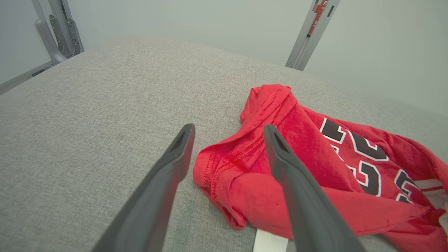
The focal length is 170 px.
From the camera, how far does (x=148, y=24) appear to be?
706 millimetres

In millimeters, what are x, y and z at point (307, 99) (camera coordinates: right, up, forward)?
(147, 47, 300)

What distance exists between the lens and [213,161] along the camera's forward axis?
16.5 cm

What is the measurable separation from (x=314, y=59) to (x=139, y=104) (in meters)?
0.71

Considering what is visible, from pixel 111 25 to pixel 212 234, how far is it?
3.086 feet

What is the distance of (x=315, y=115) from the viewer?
22.0 cm

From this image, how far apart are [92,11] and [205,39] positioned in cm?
51.4

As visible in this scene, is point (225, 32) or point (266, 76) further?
point (225, 32)

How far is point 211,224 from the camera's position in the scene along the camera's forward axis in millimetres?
148

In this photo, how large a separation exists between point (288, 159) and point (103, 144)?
0.18m

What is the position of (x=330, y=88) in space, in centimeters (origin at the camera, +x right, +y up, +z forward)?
(22.7, 8.0, 35.9)

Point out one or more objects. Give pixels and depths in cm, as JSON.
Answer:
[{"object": "garment", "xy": [316, 158], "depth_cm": 17.9}]

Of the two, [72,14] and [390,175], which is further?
[72,14]

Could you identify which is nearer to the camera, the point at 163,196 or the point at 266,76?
the point at 163,196

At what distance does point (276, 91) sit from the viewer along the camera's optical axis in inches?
8.23

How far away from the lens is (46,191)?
5.58 inches

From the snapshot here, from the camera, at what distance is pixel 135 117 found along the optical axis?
0.676 feet

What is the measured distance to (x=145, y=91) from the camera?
0.794ft
